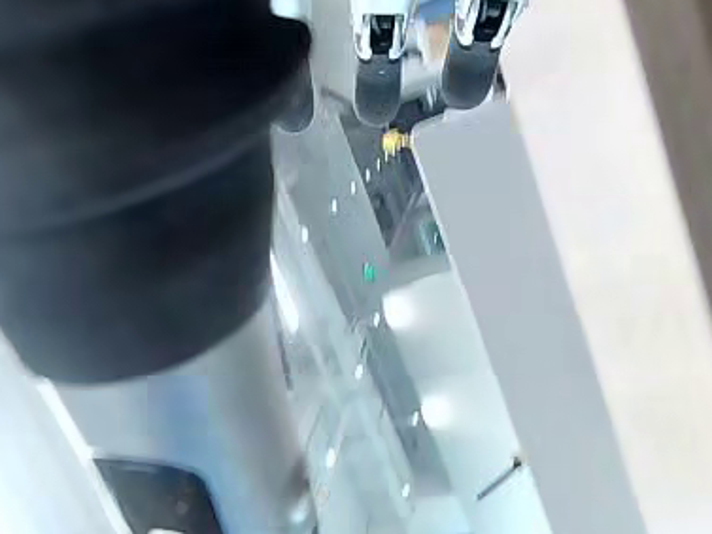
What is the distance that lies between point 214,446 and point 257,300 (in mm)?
22

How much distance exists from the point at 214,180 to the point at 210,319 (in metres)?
0.02

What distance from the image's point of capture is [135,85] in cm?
4.7

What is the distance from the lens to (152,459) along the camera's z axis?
0.243 ft

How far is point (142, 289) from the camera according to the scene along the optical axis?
58 millimetres

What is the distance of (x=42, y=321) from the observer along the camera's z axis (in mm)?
58

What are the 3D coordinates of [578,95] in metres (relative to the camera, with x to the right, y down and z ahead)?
(0.087, -0.068, 0.230)

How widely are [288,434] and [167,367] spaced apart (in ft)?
0.10

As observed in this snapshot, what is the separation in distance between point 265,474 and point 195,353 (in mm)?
30

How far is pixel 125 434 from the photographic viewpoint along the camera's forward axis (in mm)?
70

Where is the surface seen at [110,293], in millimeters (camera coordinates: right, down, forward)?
(-25, 3, 57)

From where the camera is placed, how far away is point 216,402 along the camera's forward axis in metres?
0.07

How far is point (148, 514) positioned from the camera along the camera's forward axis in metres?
0.08

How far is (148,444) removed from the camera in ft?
0.24

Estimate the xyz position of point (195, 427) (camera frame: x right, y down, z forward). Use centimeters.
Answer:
(-2.1, 2.1, 7.3)

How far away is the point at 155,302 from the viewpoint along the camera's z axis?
0.06m

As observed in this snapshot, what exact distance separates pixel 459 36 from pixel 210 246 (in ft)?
0.39
